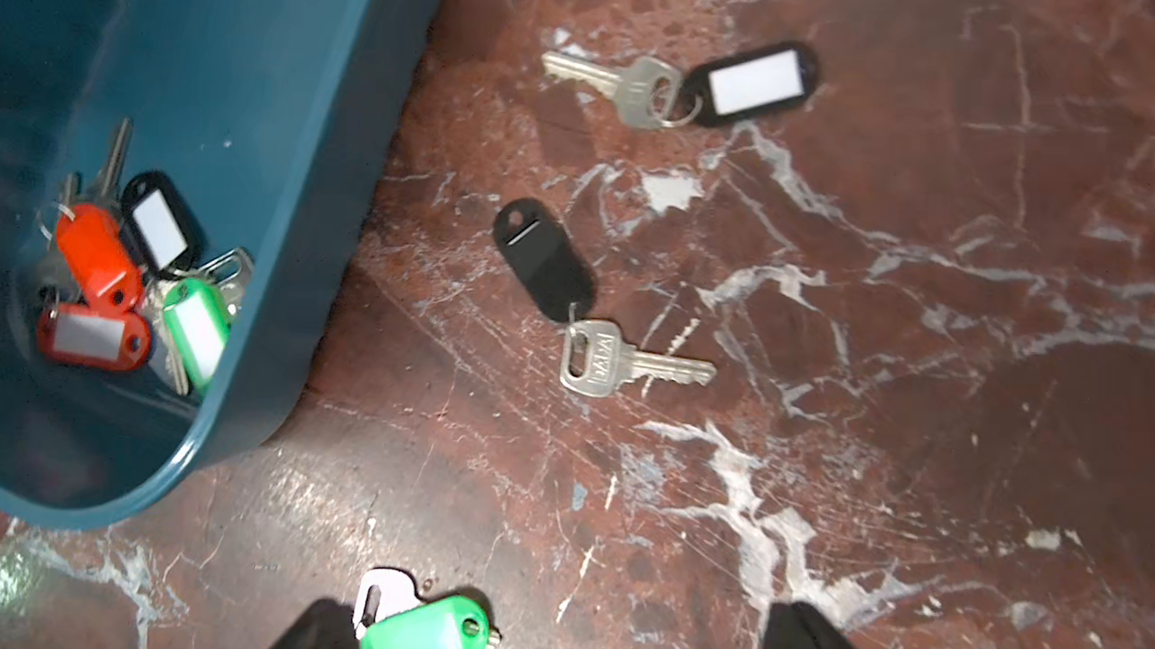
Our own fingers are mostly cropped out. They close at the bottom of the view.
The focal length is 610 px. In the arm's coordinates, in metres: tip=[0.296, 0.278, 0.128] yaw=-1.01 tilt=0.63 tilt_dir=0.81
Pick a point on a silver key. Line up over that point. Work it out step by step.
Silver key: pixel (617, 361)
Going straight down, the gripper lands at: (621, 487)
Gap right in the image ~ -0.001 m
Gap up in the image ~ 0.041 m
Image right, in the arm's axes = (cos(yaw), sin(yaw)) = (cos(-1.01), sin(-1.01)) = (0.532, -0.847)
Image up, in the arm's axes = (-sin(yaw), cos(yaw)) = (0.847, 0.532)
Move = gap right * image right + gap up * image up = -0.001 * (0.532, -0.847) + 0.041 * (0.847, 0.532) = (0.034, 0.023) m
Target = tip + move = (0.296, 0.278) + (0.034, 0.023) = (0.330, 0.301) m
Length of the move = sqrt(0.034**2 + 0.023**2) = 0.041 m
Lined up already (within 0.02 m)? 0.041 >= 0.02, so no
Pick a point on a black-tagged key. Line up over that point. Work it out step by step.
Black-tagged key: pixel (533, 241)
Going straight down, the gripper lands at: (621, 487)
Gap right in the image ~ -0.032 m
Gap up in the image ~ 0.082 m
Image right, in the arm's axes = (cos(yaw), sin(yaw)) = (cos(-1.01), sin(-1.01)) = (0.532, -0.847)
Image up, in the arm's axes = (-sin(yaw), cos(yaw)) = (0.847, 0.532)
Move = gap right * image right + gap up * image up = -0.032 * (0.532, -0.847) + 0.082 * (0.847, 0.532) = (0.052, 0.071) m
Target = tip + move = (0.296, 0.278) + (0.052, 0.071) = (0.348, 0.349) m
Length of the move = sqrt(0.052**2 + 0.071**2) = 0.088 m
Lined up already (within 0.02 m)? 0.088 >= 0.02, so no
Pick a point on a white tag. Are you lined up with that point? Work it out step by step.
White tag: pixel (755, 83)
Going straight down, the gripper lands at: (621, 487)
Gap right in the image ~ 0.048 m
Gap up in the image ~ 0.133 m
Image right, in the arm's axes = (cos(yaw), sin(yaw)) = (cos(-1.01), sin(-1.01)) = (0.532, -0.847)
Image up, in the arm's axes = (-sin(yaw), cos(yaw)) = (0.847, 0.532)
Move = gap right * image right + gap up * image up = 0.048 * (0.532, -0.847) + 0.133 * (0.847, 0.532) = (0.138, 0.030) m
Target = tip + move = (0.296, 0.278) + (0.138, 0.030) = (0.434, 0.308) m
Length of the move = sqrt(0.138**2 + 0.030**2) = 0.141 m
Lined up (within 0.02 m)? 0.141 >= 0.02, so no
